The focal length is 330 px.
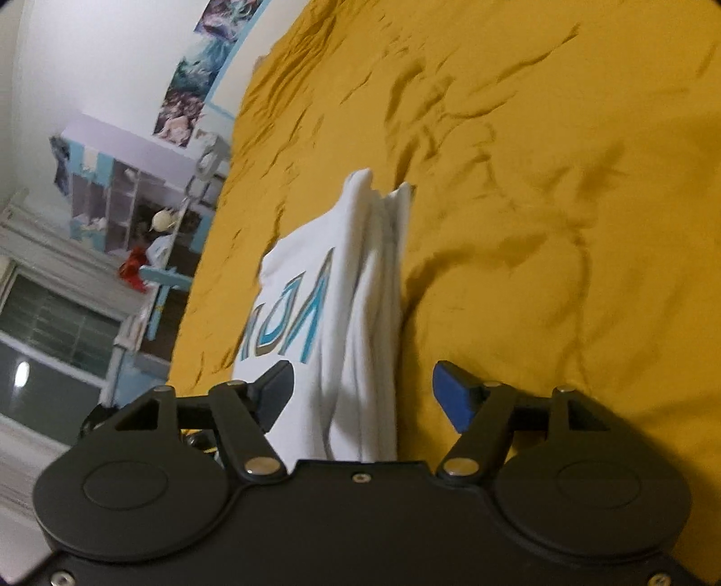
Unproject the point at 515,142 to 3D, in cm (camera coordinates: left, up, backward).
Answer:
(-8.2, 8.1, -15.4)

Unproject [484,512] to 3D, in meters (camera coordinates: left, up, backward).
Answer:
(-0.021, -0.037, -0.045)

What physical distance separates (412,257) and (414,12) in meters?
0.526

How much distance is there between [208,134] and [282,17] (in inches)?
33.84

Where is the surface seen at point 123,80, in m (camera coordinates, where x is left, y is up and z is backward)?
(1.445, 1.284, -1.310)

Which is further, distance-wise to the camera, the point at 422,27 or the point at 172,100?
the point at 172,100

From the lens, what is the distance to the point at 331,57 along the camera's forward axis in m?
0.926

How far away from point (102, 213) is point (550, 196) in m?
2.650

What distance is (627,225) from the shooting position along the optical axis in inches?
3.48

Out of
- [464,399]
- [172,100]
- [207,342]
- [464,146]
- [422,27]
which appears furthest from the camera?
[172,100]

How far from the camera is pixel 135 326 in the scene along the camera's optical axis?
2074mm

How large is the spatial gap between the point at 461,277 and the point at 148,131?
2.302 m

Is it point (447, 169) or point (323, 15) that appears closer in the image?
point (447, 169)

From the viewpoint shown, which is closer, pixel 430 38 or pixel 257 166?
pixel 430 38

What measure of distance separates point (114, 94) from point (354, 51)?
5.988 ft

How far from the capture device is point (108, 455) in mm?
48

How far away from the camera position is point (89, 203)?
1723 millimetres

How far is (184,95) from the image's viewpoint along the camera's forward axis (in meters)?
1.492

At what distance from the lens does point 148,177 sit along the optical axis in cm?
172.3

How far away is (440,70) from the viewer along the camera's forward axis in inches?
10.20

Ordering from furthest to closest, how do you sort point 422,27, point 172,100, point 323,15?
point 172,100 > point 323,15 > point 422,27

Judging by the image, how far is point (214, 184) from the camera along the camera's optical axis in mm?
1694

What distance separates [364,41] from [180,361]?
0.976m
